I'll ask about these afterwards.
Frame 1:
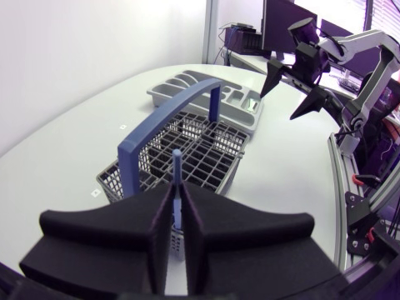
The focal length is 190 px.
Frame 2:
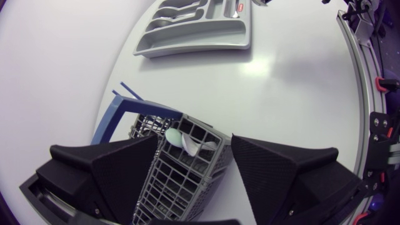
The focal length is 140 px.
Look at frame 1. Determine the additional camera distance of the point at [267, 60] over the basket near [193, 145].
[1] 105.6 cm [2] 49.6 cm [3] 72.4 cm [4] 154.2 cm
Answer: 1
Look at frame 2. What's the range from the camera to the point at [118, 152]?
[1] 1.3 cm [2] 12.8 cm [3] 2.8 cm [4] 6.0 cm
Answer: 4
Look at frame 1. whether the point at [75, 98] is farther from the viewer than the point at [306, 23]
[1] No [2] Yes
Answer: 2
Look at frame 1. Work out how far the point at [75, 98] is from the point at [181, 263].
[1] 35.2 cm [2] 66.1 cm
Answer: 2
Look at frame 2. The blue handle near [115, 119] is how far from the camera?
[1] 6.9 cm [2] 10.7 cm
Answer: 2
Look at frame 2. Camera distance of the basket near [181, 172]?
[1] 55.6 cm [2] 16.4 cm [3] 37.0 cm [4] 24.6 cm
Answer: 2
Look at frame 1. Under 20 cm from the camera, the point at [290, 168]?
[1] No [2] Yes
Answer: 1
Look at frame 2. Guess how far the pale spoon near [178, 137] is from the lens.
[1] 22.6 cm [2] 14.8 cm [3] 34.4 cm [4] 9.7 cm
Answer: 2
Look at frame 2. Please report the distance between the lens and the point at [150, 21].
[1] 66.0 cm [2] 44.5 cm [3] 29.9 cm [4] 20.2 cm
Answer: 2
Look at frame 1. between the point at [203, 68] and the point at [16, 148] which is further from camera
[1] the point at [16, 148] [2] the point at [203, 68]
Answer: 2
